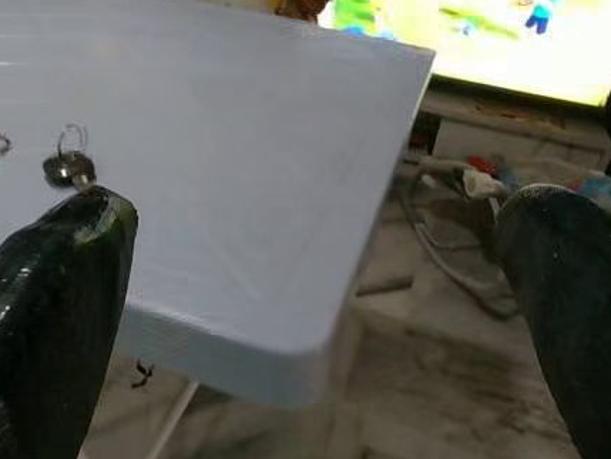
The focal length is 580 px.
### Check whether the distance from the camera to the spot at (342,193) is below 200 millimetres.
No

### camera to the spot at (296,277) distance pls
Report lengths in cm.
34.3 centimetres

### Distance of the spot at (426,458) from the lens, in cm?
108.6 centimetres

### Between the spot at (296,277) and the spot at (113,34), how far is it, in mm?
610 millimetres

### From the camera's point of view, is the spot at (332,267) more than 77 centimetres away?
No

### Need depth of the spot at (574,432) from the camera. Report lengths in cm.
8.5 centimetres

